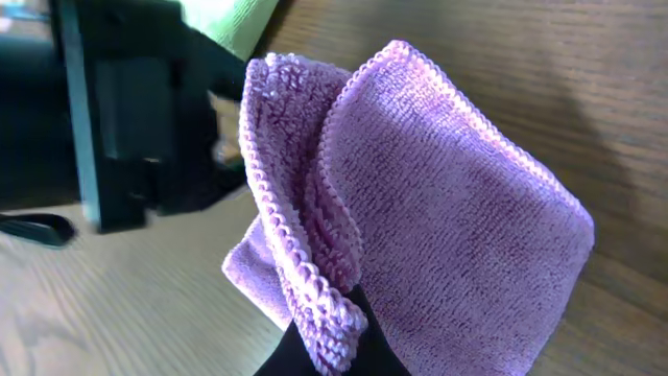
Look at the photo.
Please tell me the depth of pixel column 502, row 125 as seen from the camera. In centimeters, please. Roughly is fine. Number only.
18
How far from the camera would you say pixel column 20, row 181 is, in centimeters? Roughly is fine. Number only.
9
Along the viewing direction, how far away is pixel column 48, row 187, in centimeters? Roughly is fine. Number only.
10
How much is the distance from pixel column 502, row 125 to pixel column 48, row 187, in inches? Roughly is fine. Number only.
8
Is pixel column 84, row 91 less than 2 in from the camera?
No.
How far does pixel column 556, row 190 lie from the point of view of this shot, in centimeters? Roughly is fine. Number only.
14
